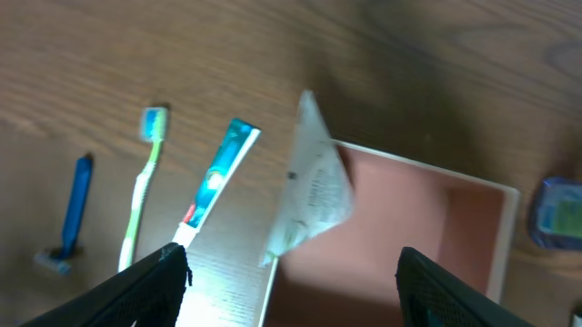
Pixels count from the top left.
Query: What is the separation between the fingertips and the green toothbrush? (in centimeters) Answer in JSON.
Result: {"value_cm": 27.1}
